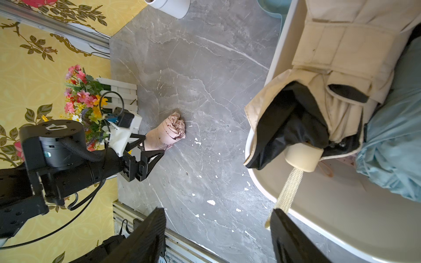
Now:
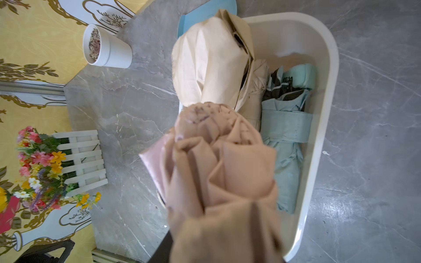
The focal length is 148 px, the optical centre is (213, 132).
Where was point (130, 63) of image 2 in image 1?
[186, 12]
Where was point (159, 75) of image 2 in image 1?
[218, 27]
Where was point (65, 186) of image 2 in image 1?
[102, 132]
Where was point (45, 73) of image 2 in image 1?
[95, 19]
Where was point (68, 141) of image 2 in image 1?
[109, 89]
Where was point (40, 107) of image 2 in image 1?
[86, 55]
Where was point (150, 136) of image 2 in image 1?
[194, 97]
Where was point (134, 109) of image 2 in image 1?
[181, 65]
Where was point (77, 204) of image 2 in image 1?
hidden
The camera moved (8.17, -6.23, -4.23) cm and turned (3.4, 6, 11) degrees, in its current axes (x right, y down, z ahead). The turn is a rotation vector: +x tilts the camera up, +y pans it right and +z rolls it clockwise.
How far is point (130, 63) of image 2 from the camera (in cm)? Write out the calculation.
Match in image 1: (186, 12)
Lens distortion: small, but non-square pixels can throw off triangulation
Estimated depth ~ 45.8 cm
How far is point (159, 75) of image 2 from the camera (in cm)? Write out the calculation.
Match in image 1: (218, 27)
Lens distortion: small, but non-square pixels can throw off triangulation
Estimated depth ~ 41.0 cm
